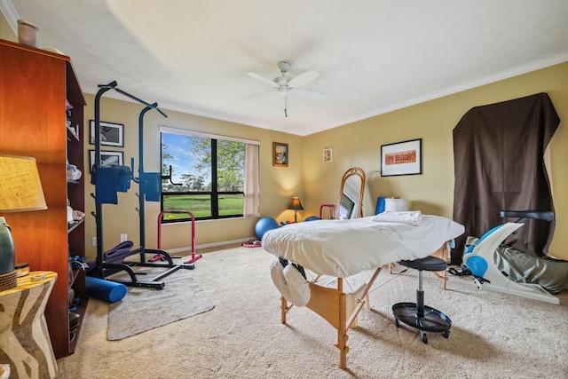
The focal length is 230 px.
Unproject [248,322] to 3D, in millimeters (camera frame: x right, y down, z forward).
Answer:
(-286, 1058, 1853)

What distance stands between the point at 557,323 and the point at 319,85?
125 inches

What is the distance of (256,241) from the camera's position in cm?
438

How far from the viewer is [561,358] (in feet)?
4.73

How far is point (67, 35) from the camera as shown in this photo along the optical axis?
2064 mm

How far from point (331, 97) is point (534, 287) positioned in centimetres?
315

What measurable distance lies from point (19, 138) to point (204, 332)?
168 centimetres

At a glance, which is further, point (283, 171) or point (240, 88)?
point (283, 171)

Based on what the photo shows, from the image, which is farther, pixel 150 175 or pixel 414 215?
pixel 150 175

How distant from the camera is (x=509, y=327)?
1750 mm

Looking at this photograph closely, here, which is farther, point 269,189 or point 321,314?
point 269,189

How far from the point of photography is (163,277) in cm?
272

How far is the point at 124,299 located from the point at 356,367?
2122 mm

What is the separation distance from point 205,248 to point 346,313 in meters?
3.25

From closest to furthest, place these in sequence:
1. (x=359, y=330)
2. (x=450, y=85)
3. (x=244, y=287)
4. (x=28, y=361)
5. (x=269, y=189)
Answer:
1. (x=28, y=361)
2. (x=359, y=330)
3. (x=244, y=287)
4. (x=450, y=85)
5. (x=269, y=189)

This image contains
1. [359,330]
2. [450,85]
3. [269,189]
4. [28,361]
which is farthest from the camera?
[269,189]

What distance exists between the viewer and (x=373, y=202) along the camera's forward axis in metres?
4.13

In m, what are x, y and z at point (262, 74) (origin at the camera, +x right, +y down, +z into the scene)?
(-0.25, -1.35, 2.73)

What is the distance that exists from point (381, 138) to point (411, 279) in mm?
2359

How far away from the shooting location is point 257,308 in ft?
6.81

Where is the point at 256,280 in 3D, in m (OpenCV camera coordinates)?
(-0.33, 1.06, 2.74)

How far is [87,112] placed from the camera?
3176 mm

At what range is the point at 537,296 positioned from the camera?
7.08 ft
